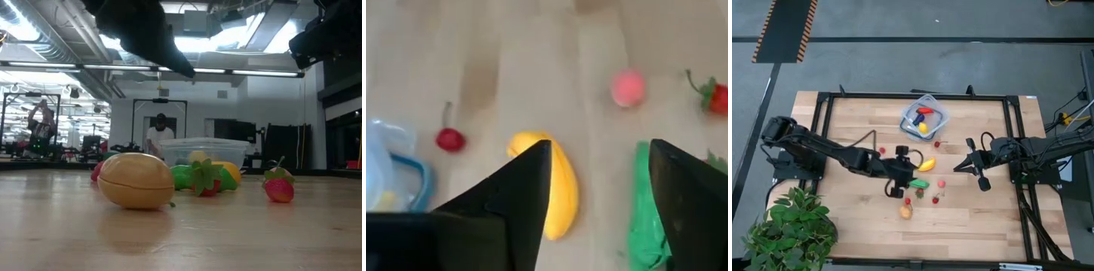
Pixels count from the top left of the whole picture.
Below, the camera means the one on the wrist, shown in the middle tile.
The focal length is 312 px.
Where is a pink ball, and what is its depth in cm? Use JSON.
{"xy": [627, 89], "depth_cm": 26.5}
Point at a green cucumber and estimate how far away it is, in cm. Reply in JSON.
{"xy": [644, 213], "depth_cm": 21.0}
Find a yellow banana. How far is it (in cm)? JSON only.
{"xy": [559, 194], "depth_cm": 23.2}
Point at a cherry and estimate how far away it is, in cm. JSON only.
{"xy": [449, 140], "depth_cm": 29.9}
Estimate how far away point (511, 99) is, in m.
0.321
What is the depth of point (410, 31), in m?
0.429
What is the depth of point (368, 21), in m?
0.472
